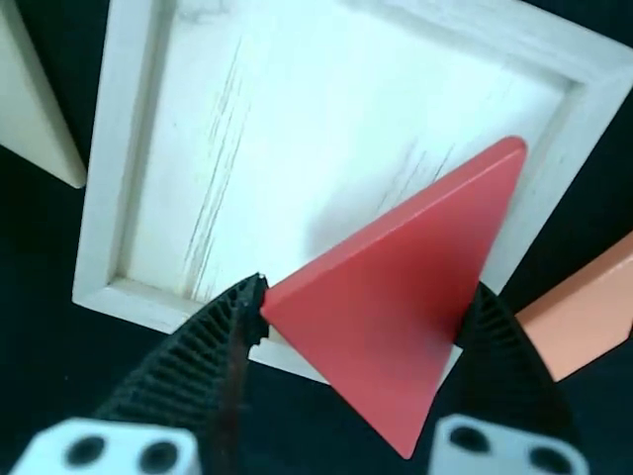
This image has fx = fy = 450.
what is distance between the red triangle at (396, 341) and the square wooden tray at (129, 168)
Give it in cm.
8.7 cm
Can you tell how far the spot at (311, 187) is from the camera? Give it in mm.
130 mm
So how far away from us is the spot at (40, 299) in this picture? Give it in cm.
15.3 cm
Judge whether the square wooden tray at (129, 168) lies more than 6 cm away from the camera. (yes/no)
yes
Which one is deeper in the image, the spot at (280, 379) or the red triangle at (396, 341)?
the spot at (280, 379)
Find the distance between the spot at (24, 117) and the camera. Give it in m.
0.119 m
